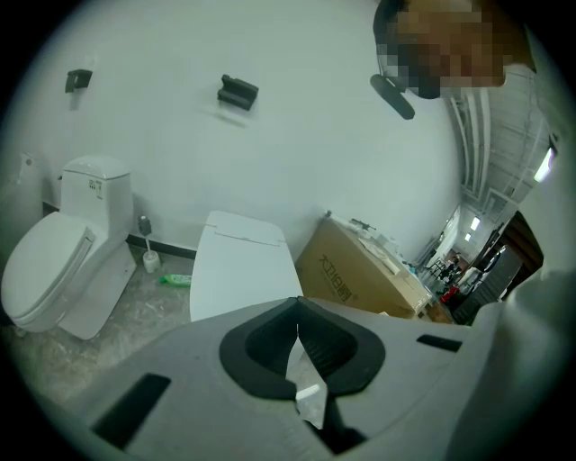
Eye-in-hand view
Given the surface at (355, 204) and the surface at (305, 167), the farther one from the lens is the surface at (355, 204).
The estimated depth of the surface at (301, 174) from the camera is 776 millimetres.
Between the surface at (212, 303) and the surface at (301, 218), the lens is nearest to the surface at (212, 303).
